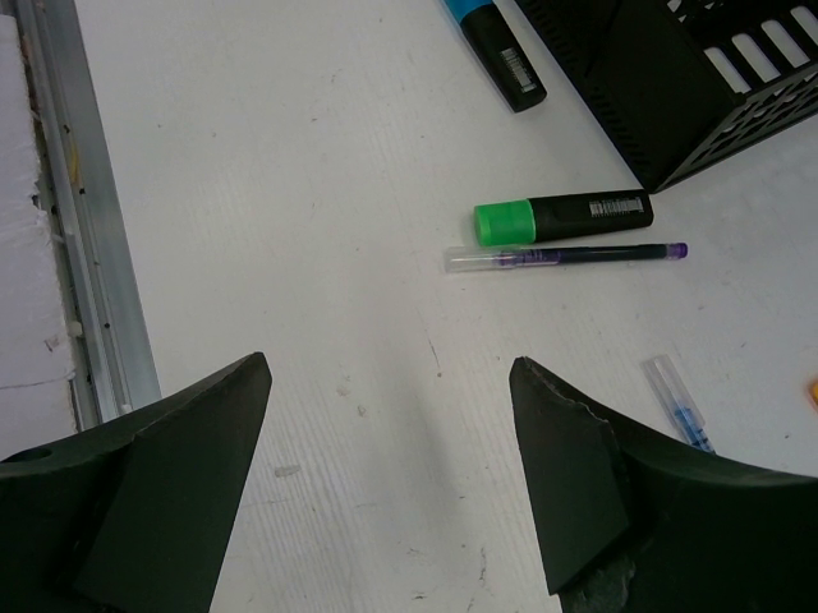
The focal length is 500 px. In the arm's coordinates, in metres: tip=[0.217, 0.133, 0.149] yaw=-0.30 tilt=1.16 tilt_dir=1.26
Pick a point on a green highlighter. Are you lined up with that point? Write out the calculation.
Green highlighter: at (532, 220)
Where the gripper would land if lowered straight down: (396, 409)
Offset right in the image ~ 0.078 m
Offset up in the image ~ 0.107 m
Image right, in the arm's axes = (cos(yaw), sin(yaw)) = (cos(-0.30), sin(-0.30)) = (0.955, -0.296)
Image up, in the arm's axes = (-sin(yaw), cos(yaw)) = (0.296, 0.955)
Move = offset right * image right + offset up * image up = 0.078 * (0.955, -0.296) + 0.107 * (0.296, 0.955) = (0.106, 0.079) m
Goal = tip + move = (0.217, 0.133) + (0.106, 0.079) = (0.323, 0.212) m
Distance to move = sqrt(0.106**2 + 0.079**2) = 0.132 m
Lined up (within 0.02 m)? 0.132 >= 0.02, so no
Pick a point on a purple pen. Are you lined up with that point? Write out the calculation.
Purple pen: at (462, 258)
Where the gripper would land if lowered straight down: (396, 409)
Offset right in the image ~ 0.038 m
Offset up in the image ~ 0.087 m
Image right, in the arm's axes = (cos(yaw), sin(yaw)) = (cos(-0.30), sin(-0.30)) = (0.955, -0.296)
Image up, in the arm's axes = (-sin(yaw), cos(yaw)) = (0.296, 0.955)
Move = offset right * image right + offset up * image up = 0.038 * (0.955, -0.296) + 0.087 * (0.296, 0.955) = (0.062, 0.072) m
Goal = tip + move = (0.217, 0.133) + (0.062, 0.072) = (0.279, 0.205) m
Distance to move = sqrt(0.062**2 + 0.072**2) = 0.095 m
Lined up (within 0.02 m)? 0.095 >= 0.02, so no
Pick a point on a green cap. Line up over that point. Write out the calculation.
Green cap: at (504, 222)
Where the gripper would land if lowered straight down: (396, 409)
Offset right in the image ~ 0.062 m
Offset up in the image ~ 0.105 m
Image right, in the arm's axes = (cos(yaw), sin(yaw)) = (cos(-0.30), sin(-0.30)) = (0.955, -0.296)
Image up, in the arm's axes = (-sin(yaw), cos(yaw)) = (0.296, 0.955)
Move = offset right * image right + offset up * image up = 0.062 * (0.955, -0.296) + 0.105 * (0.296, 0.955) = (0.090, 0.082) m
Goal = tip + move = (0.217, 0.133) + (0.090, 0.082) = (0.307, 0.215) m
Distance to move = sqrt(0.090**2 + 0.082**2) = 0.122 m
Lined up before the move (within 0.02 m)? 0.122 >= 0.02, so no
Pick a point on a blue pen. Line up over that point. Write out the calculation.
Blue pen: at (483, 26)
Where the gripper would land if lowered straight down: (396, 409)
Offset right in the image ~ 0.055 m
Offset up in the image ~ 0.244 m
Image right, in the arm's axes = (cos(yaw), sin(yaw)) = (cos(-0.30), sin(-0.30)) = (0.955, -0.296)
Image up, in the arm's axes = (-sin(yaw), cos(yaw)) = (0.296, 0.955)
Move = offset right * image right + offset up * image up = 0.055 * (0.955, -0.296) + 0.244 * (0.296, 0.955) = (0.125, 0.217) m
Goal = tip + move = (0.217, 0.133) + (0.125, 0.217) = (0.342, 0.350) m
Distance to move = sqrt(0.125**2 + 0.217**2) = 0.250 m
Lined up before the move (within 0.02 m)? 0.250 >= 0.02, so no
